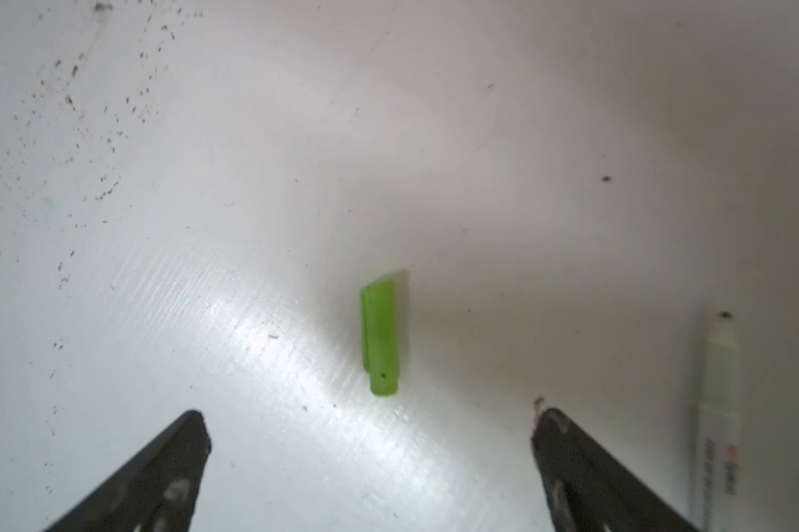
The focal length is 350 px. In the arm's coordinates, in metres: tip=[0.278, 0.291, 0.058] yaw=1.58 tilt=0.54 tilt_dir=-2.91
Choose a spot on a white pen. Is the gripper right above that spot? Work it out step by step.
White pen: pixel (717, 431)
Spot straight below the gripper: (381, 380)
Error right in the image ≈ 0.115 m
Error up in the image ≈ -0.012 m
Image right, in the arm's axes = (cos(yaw), sin(yaw)) = (cos(1.58), sin(1.58)) = (-0.009, 1.000)
Image up, in the arm's axes = (-sin(yaw), cos(yaw)) = (-1.000, -0.009)
Move = error right × image right + error up × image up = 0.115 × (-0.009, 1.000) + (-0.012) × (-1.000, -0.009) = (0.011, 0.115) m
Goal = tip + move = (0.278, 0.291) + (0.011, 0.115) = (0.289, 0.406) m
Length of the move = √(0.011² + 0.115²) = 0.116 m
Lined up (within 0.02 m)? 0.116 ≥ 0.02, so no
